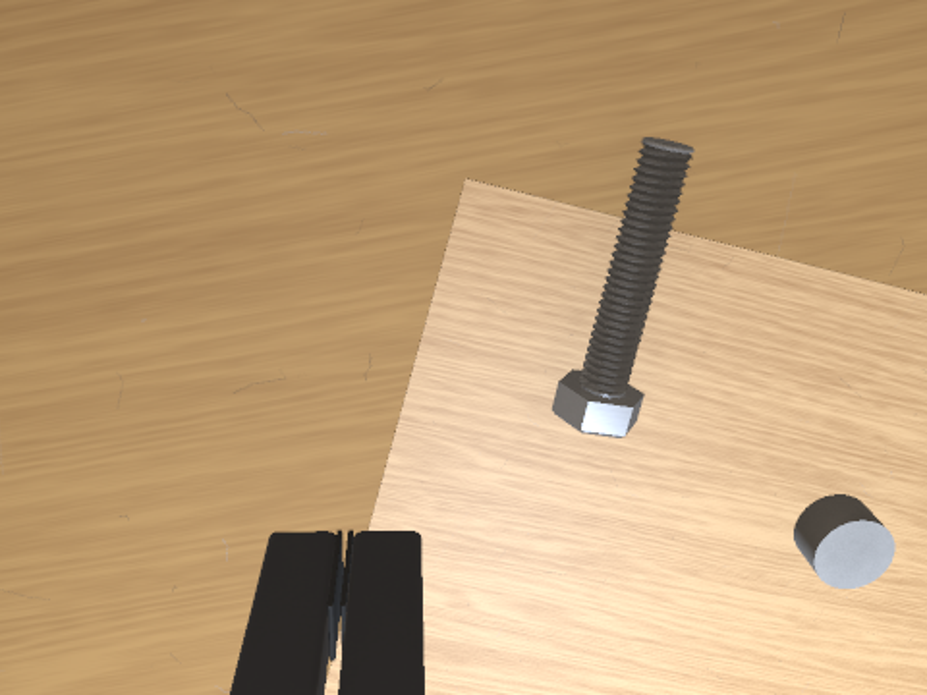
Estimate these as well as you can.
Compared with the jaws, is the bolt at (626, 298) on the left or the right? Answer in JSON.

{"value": "right"}

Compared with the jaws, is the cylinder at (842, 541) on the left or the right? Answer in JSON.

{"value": "right"}

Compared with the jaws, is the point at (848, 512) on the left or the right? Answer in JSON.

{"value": "right"}

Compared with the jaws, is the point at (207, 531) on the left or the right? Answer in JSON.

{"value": "left"}

